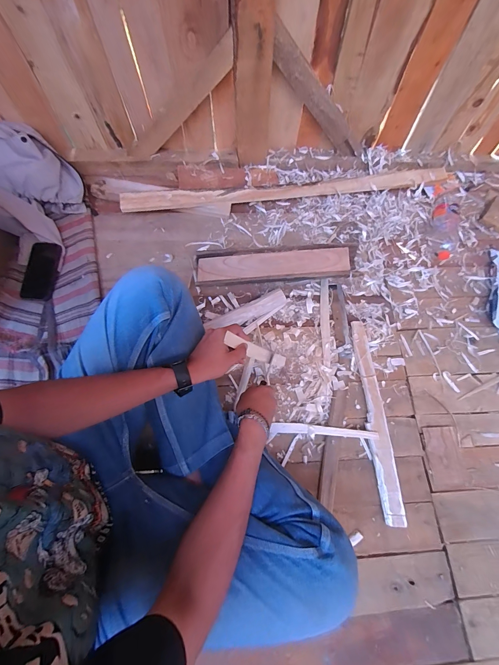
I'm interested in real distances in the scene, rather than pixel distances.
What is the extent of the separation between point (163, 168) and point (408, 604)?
1192 mm

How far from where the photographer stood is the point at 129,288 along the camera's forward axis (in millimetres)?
501

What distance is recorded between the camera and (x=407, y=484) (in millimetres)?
646

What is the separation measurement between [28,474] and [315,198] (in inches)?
35.44

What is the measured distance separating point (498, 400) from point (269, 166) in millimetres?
878

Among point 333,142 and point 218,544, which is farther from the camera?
point 333,142

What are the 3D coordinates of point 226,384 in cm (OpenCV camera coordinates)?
(-5.4, 12.4, 70.5)

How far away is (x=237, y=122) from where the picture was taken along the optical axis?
2.638ft

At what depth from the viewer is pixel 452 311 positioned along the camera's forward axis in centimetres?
79.9

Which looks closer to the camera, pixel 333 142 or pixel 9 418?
pixel 9 418

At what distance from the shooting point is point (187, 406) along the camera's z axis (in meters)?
0.537

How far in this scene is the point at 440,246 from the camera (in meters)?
0.839

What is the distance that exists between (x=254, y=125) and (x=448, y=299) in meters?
0.702

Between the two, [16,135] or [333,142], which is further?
[333,142]

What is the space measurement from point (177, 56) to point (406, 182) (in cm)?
69.9

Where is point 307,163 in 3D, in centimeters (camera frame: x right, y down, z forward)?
(17.5, -51.0, 89.9)

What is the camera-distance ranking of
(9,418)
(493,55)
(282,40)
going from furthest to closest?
(493,55), (282,40), (9,418)

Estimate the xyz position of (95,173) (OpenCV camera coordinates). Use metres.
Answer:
(-0.452, -0.468, 0.873)

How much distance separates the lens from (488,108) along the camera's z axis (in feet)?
2.756

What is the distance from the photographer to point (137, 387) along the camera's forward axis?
45.1 centimetres

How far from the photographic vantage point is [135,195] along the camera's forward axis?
0.780m

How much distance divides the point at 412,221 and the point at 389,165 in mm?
199

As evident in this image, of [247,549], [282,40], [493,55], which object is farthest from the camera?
[493,55]
